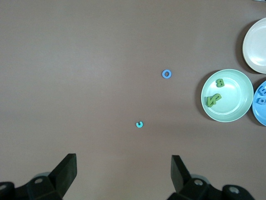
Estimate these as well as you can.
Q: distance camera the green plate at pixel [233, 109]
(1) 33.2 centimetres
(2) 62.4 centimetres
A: 2
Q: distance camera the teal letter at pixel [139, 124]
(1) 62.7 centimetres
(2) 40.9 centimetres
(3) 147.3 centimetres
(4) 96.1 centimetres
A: 1
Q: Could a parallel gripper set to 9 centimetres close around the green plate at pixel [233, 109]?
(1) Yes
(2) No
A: 2
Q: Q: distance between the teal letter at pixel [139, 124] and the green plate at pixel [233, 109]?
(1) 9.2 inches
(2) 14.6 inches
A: 2
